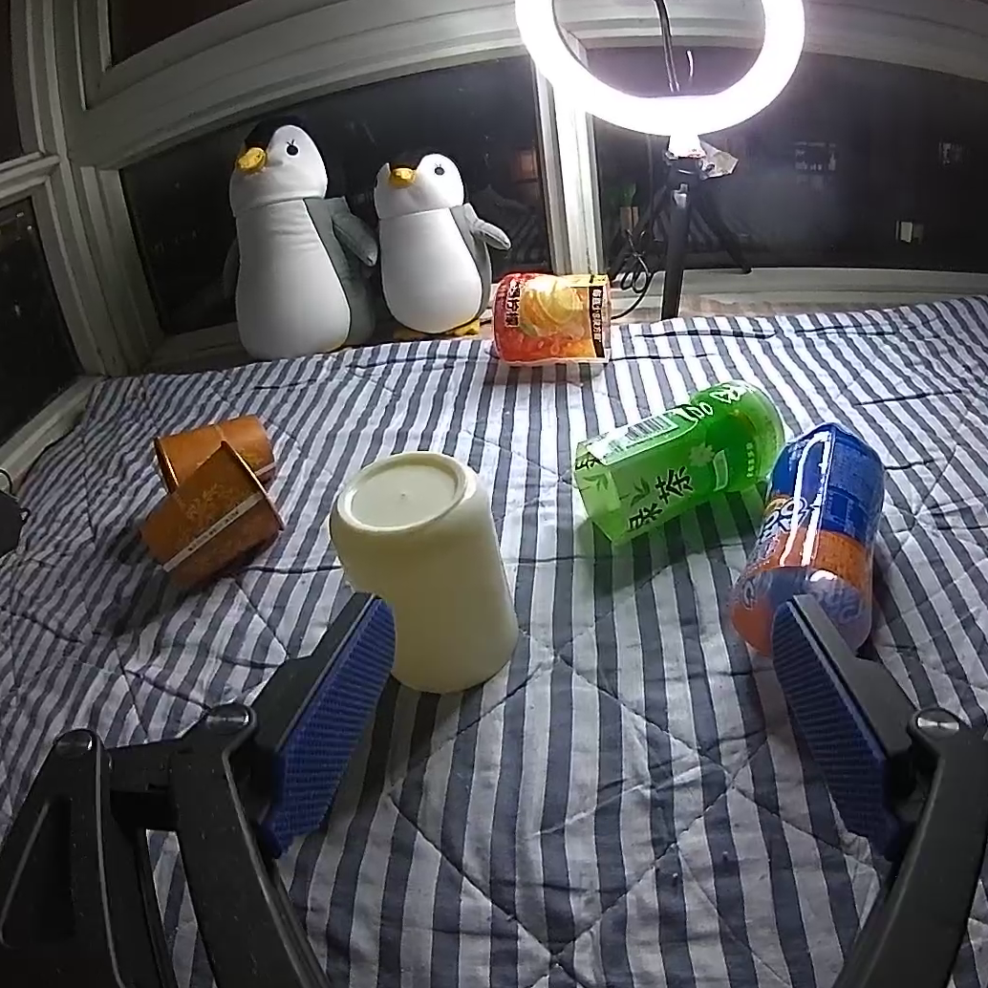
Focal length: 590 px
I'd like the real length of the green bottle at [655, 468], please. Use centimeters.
12.7 centimeters
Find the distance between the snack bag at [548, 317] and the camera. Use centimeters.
49.5 centimeters
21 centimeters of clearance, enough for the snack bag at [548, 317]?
yes
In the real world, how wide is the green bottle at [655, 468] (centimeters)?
5.6 centimeters
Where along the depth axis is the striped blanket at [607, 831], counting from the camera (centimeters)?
19.7 centimeters
